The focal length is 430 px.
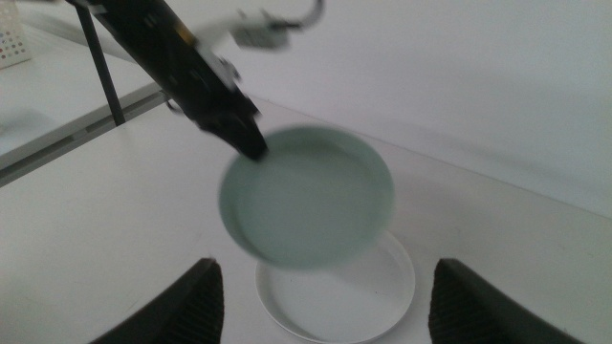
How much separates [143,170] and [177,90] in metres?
0.361

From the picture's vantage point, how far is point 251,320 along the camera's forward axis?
18.76 inches

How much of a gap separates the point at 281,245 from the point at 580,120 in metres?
0.415

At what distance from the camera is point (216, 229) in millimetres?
593

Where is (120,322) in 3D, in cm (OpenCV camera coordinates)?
(-20.0, 16.6, 48.5)

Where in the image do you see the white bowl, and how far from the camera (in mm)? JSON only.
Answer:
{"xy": [334, 301], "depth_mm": 489}

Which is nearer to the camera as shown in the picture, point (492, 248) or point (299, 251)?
point (299, 251)

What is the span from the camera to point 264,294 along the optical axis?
0.488m

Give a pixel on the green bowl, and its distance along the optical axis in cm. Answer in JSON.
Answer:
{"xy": [306, 195], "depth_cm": 46.6}

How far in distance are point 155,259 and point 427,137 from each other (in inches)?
17.60

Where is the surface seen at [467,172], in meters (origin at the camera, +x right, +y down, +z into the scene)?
(0.253, -0.003, 0.654)

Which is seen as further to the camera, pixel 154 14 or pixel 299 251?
pixel 299 251

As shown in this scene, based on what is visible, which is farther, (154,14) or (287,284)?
(287,284)

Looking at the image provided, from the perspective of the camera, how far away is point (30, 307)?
0.508m

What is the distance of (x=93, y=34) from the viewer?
733mm

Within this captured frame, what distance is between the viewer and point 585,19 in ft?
1.595

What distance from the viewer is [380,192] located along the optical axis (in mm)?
463

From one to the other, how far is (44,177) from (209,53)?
0.472 metres

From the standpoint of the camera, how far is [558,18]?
502 millimetres
